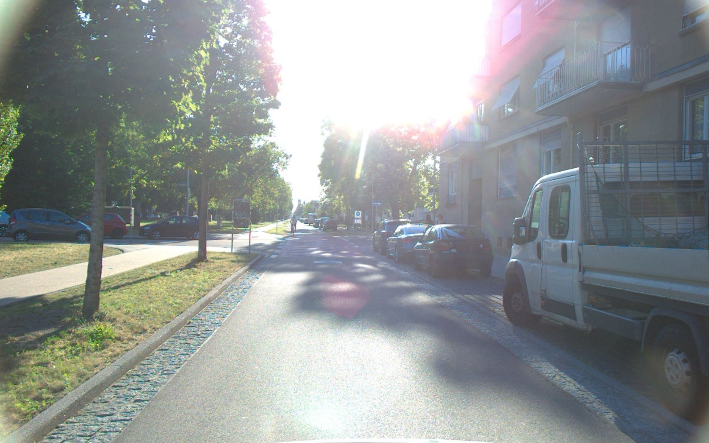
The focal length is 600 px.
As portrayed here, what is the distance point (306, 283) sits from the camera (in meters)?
13.7

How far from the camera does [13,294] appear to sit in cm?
1038

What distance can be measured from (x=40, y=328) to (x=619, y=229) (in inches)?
275

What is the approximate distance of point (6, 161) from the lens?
1968 cm

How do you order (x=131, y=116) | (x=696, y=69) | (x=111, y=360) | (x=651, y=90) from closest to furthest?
(x=111, y=360) → (x=131, y=116) → (x=696, y=69) → (x=651, y=90)

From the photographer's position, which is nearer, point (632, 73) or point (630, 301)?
point (630, 301)

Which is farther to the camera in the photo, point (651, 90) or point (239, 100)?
point (239, 100)

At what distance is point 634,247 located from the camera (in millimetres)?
6096

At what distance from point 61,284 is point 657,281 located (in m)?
11.0

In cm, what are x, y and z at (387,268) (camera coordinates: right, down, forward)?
(84, 152, 1865)

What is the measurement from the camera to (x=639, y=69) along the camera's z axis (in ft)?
50.3

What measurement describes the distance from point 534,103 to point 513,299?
14628 mm

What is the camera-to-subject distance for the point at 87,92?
648cm

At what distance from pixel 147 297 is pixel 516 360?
6.82 m

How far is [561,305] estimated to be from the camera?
7397 mm

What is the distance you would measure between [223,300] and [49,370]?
534cm

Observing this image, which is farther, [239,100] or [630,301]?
[239,100]

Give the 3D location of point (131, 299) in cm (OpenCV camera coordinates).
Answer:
(-395, 135, 1030)

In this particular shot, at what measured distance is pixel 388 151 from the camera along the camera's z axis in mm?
55701

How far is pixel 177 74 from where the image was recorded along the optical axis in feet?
23.0

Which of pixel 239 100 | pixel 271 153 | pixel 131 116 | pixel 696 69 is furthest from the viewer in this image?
pixel 271 153

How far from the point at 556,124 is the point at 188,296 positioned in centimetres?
1379

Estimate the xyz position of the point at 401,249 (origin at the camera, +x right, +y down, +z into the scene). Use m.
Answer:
(1.48, 1.06, 21.34)
